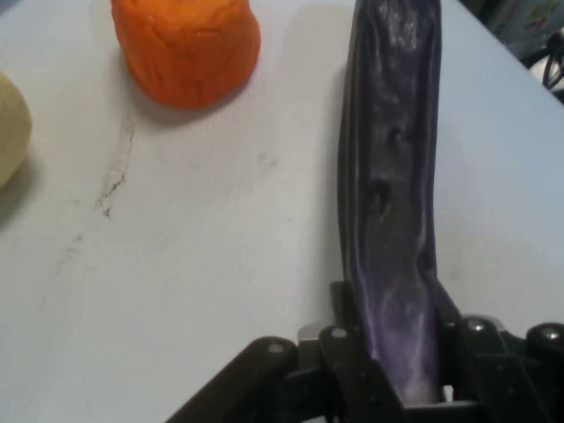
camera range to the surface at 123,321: 23.2 cm
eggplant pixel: 394,208
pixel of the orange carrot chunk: 185,43
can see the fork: no
